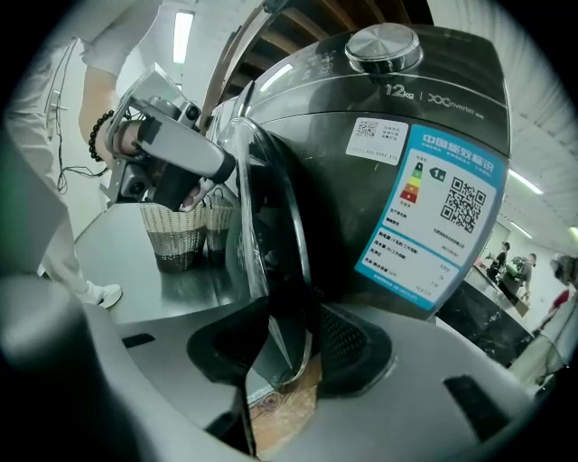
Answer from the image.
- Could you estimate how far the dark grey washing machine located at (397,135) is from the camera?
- 2.6 inches
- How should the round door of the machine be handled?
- Hold it by its edge and swing it gently on its hinge without forcing it.
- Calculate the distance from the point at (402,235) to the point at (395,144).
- 2.3 inches
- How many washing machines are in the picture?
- There is one washing machine.
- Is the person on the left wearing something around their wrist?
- Yes, there is a dark beaded bracelet on their wrist.
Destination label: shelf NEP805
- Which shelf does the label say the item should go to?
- It should go to shelf NEP805.
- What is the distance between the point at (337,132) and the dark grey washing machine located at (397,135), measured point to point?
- 1.9 inches
